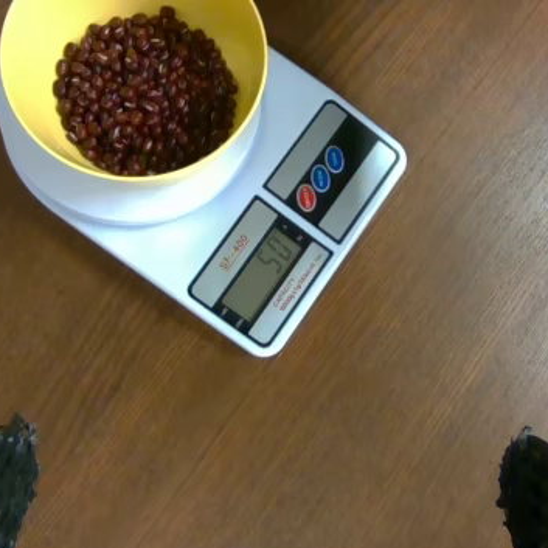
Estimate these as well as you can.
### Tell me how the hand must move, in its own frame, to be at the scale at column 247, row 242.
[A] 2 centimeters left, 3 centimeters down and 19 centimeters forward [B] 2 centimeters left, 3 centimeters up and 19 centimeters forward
A

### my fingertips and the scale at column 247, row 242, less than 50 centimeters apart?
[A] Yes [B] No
A

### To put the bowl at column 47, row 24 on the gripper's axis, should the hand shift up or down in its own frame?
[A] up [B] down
A

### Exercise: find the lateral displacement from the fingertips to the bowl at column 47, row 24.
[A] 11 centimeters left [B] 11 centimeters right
A

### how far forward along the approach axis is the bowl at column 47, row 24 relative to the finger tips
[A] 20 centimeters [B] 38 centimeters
A

